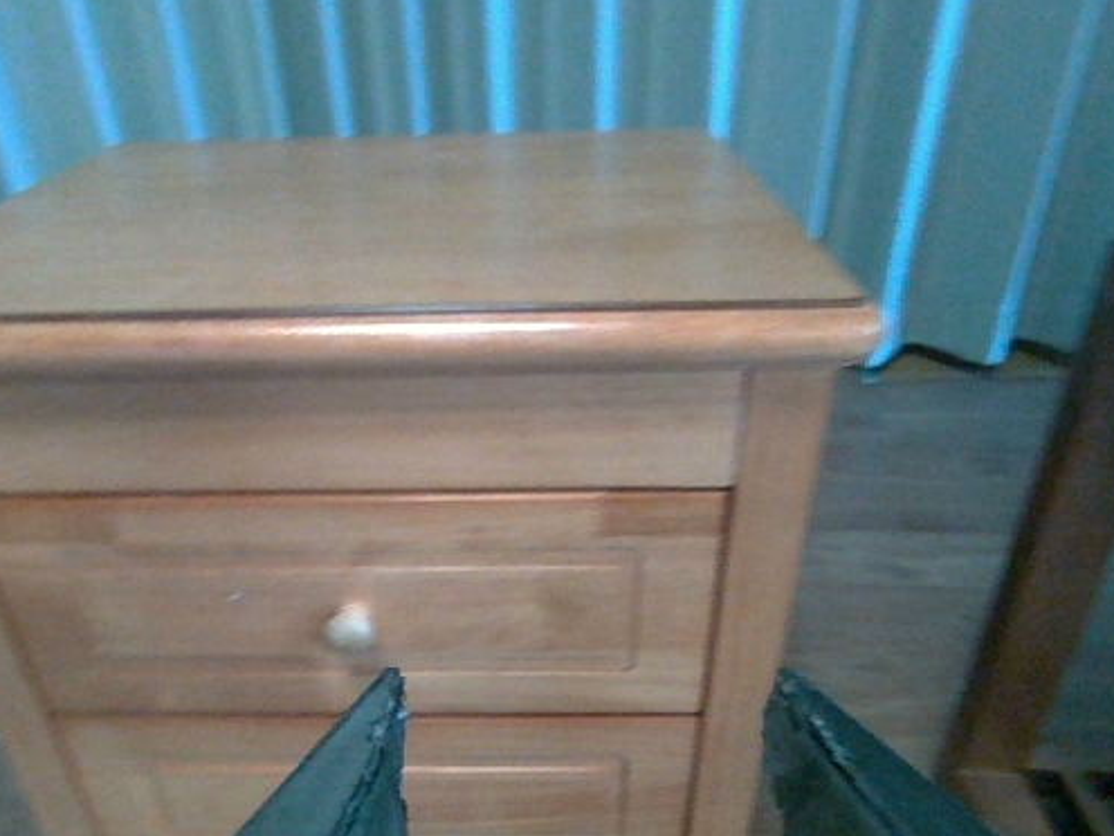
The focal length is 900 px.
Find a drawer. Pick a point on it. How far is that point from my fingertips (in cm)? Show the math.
Where the fingertips would meet: at (567, 690), depth ~ 10.0 cm
Drawer: at (528, 603), depth ~ 46.4 cm
Forward = object depth - fingertip depth = 46.4 - 10.0 = 36.4 cm
Right of the fingertips ~ 0.9 cm
Down from the fingertips ~ 3.7 cm
Straight-line distance = sqrt(forward**2 + right**2 + down**2) = sqrt(36.4**2 + 0.9**2 + 3.7**2) = 36.6 cm
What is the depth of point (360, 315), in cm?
38.1
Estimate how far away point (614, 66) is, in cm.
129.5
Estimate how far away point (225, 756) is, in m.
0.531
